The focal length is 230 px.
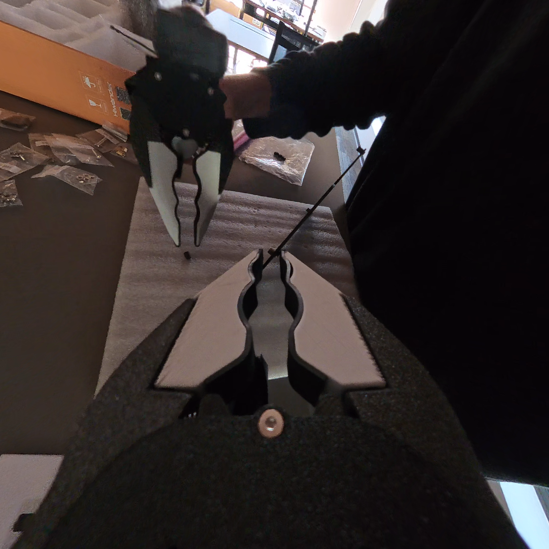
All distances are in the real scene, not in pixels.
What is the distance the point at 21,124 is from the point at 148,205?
0.19m

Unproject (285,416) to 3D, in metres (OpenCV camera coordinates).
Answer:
(0.003, 0.033, 0.054)

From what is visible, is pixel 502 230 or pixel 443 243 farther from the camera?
pixel 443 243

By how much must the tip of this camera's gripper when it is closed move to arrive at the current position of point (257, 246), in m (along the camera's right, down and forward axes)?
(-0.024, -0.025, 0.170)

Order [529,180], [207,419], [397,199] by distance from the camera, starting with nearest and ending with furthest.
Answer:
[207,419], [529,180], [397,199]

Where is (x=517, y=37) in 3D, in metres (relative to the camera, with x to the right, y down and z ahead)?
(0.171, -0.166, 0.162)

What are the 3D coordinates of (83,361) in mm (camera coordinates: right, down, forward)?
(-162, 74, 196)

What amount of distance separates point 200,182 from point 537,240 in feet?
0.90

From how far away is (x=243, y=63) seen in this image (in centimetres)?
308.8

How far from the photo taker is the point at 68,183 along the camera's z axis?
28.0cm

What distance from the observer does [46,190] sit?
266mm

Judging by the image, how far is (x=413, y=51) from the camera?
27.2 centimetres

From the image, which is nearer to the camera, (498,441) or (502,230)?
(502,230)

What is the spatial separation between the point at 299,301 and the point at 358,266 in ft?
0.95

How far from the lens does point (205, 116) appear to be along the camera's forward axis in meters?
0.22

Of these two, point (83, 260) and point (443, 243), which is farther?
point (83, 260)

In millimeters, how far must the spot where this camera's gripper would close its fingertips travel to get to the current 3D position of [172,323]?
86

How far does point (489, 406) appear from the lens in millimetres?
190

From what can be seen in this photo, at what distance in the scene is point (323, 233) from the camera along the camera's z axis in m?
0.39

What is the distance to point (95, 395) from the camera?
0.596ft

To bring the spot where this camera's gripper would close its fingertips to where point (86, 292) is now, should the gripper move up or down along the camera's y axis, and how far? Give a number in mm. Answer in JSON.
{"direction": "down", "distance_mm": 32}

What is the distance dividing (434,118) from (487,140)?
0.07 meters

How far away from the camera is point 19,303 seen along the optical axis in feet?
0.66

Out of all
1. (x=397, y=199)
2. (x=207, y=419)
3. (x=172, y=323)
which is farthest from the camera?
(x=397, y=199)

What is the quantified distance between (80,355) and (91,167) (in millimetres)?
250

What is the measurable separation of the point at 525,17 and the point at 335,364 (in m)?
0.27

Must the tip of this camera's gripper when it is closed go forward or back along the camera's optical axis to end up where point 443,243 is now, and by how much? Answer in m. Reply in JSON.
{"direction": "forward", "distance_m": 0.059}
